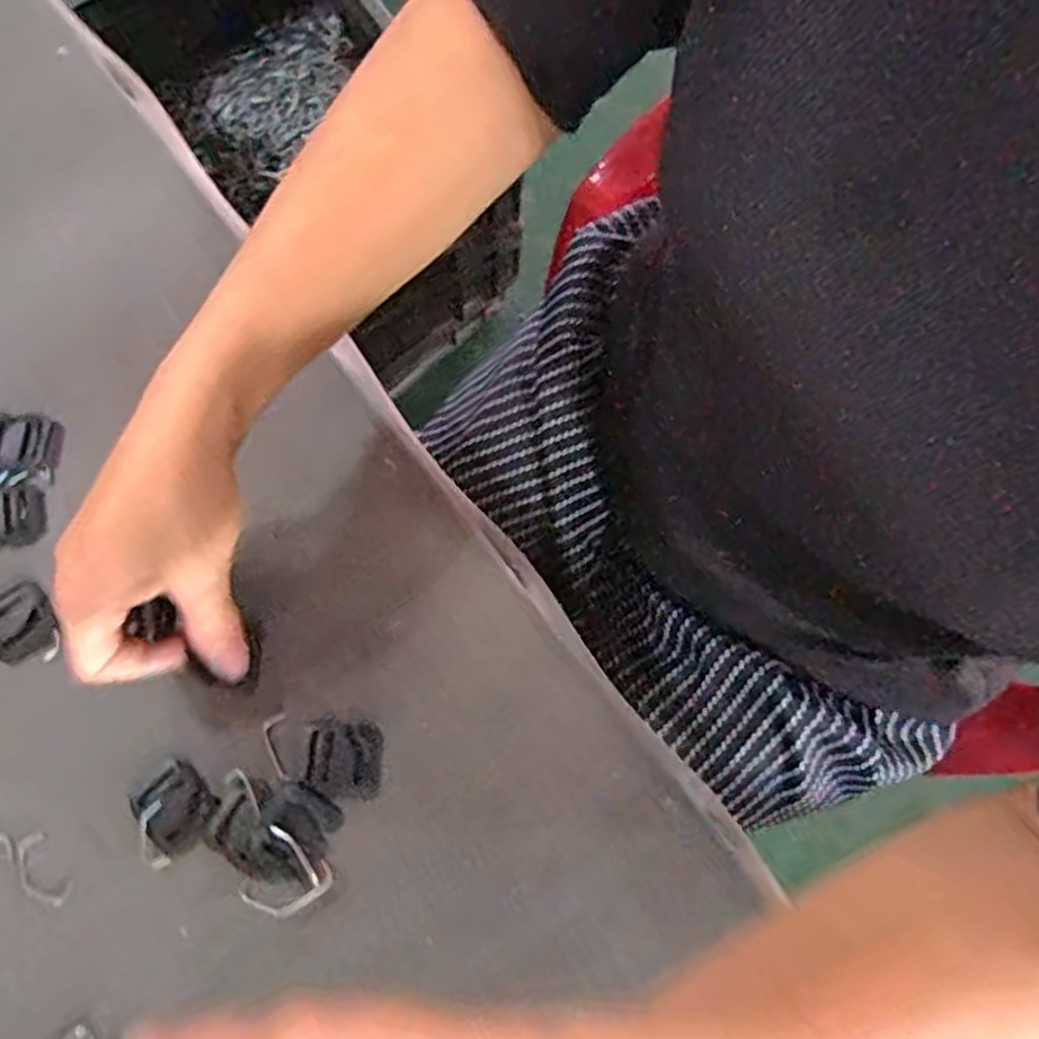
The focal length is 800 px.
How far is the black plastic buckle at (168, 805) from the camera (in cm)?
35.0
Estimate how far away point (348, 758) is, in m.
0.353
